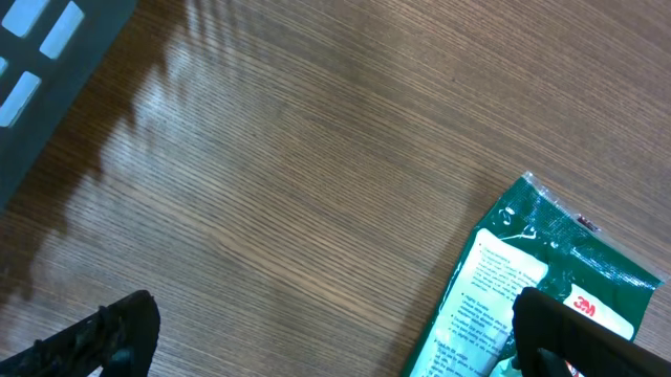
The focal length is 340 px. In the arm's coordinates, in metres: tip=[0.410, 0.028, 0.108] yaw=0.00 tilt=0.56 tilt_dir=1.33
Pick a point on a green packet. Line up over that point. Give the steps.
Green packet: pixel (535, 246)
Spot straight below the gripper: (307, 258)
Error right in the image ≈ 0.153 m
Error up in the image ≈ 0.008 m
Image right, in the arm's axes = (cos(yaw), sin(yaw)) = (cos(0.00), sin(0.00)) = (1.000, 0.000)
Image up, in the arm's axes = (-sin(yaw), cos(yaw)) = (0.000, 1.000)
Move = error right × image right + error up × image up = 0.153 × (1.000, 0.000) + 0.008 × (0.000, 1.000) = (0.153, 0.008) m
Goal = tip + move = (0.410, 0.028) + (0.153, 0.008) = (0.563, 0.036) m
Length of the move = √(0.153² + 0.008²) = 0.153 m
Lined up before moving (within 0.02 m)? 0.153 ≥ 0.02, so no
